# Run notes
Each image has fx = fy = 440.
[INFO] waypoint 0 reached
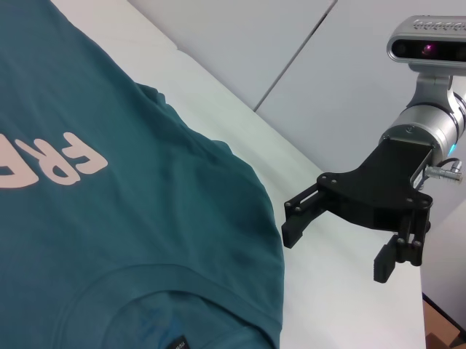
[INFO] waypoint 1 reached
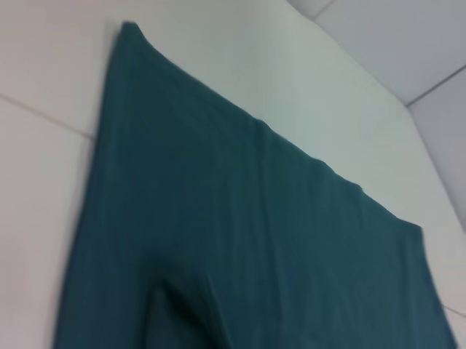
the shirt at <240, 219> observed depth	379 millimeters
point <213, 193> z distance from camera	372 millimeters
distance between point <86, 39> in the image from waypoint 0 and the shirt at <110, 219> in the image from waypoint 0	333 millimeters
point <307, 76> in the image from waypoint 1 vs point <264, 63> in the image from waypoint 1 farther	point <307, 76> in the image from waypoint 1
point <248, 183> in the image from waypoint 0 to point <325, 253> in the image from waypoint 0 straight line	136 millimeters
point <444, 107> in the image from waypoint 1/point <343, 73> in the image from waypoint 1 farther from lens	point <444, 107> in the image from waypoint 1
